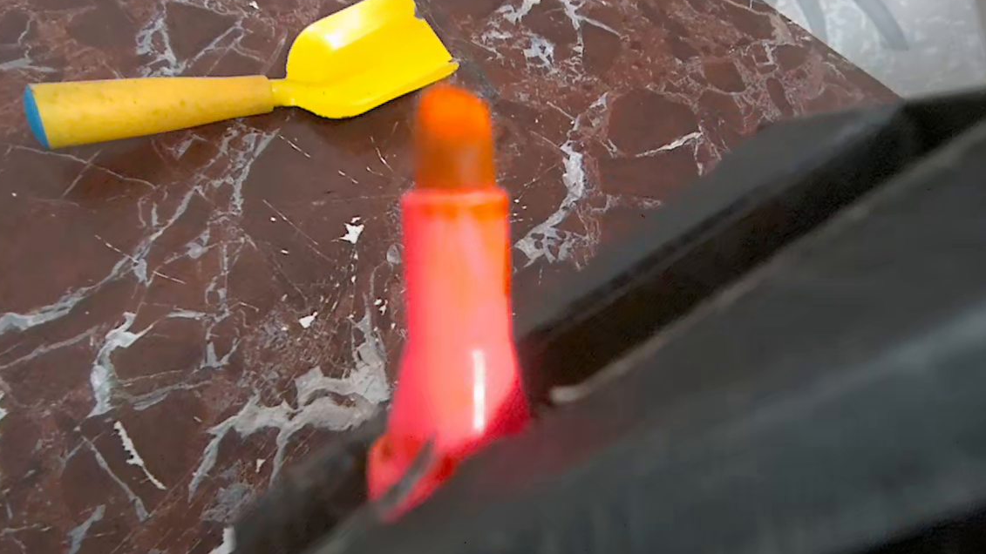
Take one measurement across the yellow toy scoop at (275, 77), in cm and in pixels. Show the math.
True size: about 19.9 cm
Opposite edges: (40, 141), (435, 35)
Size in the image = sqrt((435 - 40)^2 + (141 - 35)^2) = 409 px
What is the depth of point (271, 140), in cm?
30.7
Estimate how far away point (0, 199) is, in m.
0.258
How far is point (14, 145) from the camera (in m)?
0.273
